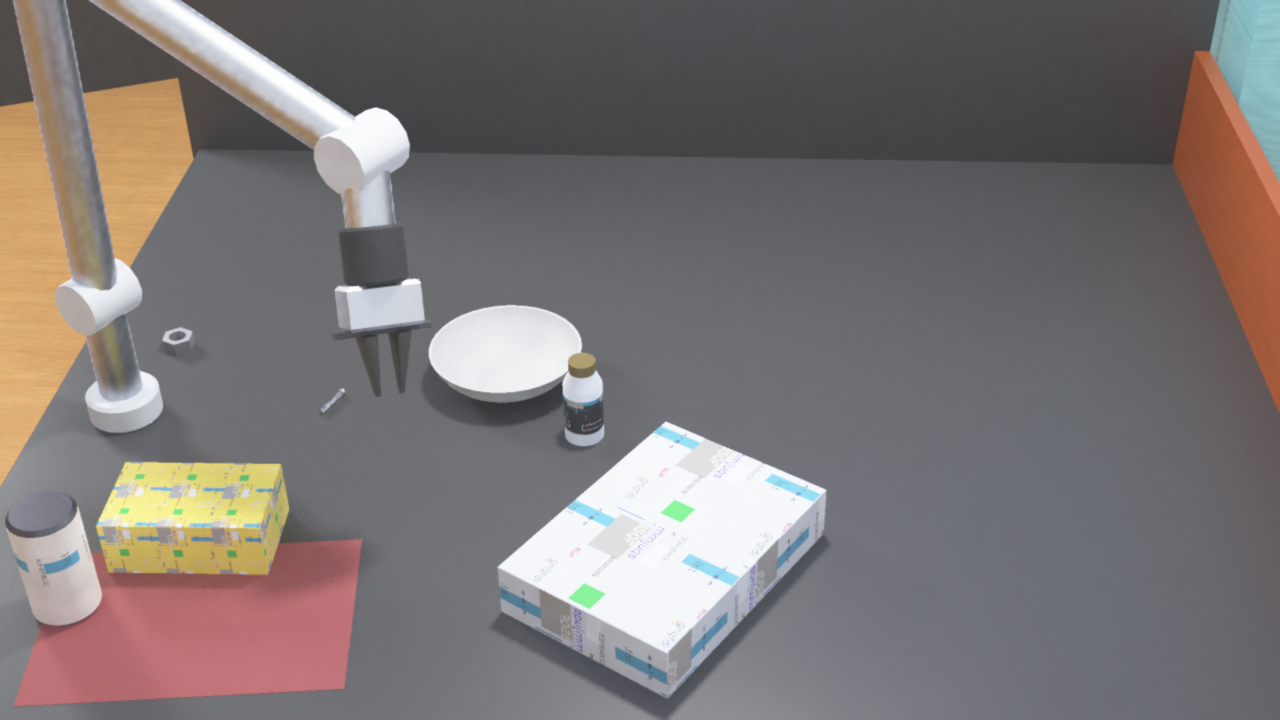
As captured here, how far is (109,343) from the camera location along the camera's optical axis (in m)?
1.792

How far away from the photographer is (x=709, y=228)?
2194 millimetres

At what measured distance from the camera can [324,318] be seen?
2.030 metres

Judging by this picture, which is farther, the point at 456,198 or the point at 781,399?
the point at 456,198

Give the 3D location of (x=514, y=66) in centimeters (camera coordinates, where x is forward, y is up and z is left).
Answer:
(229.3, 41.0, 17.5)

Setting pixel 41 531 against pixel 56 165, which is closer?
pixel 41 531

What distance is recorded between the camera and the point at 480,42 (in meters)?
2.275

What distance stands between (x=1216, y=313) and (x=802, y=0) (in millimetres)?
679

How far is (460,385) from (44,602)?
498mm

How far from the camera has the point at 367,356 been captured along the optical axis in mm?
1559

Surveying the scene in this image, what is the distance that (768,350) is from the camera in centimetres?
196.0

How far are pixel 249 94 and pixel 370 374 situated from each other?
285mm

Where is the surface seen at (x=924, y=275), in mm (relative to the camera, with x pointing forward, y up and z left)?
(2091, 108, -363)

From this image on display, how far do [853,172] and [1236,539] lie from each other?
0.840 metres

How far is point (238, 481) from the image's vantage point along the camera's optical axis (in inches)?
65.83

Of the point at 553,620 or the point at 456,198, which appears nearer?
the point at 553,620

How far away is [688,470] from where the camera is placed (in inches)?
66.24
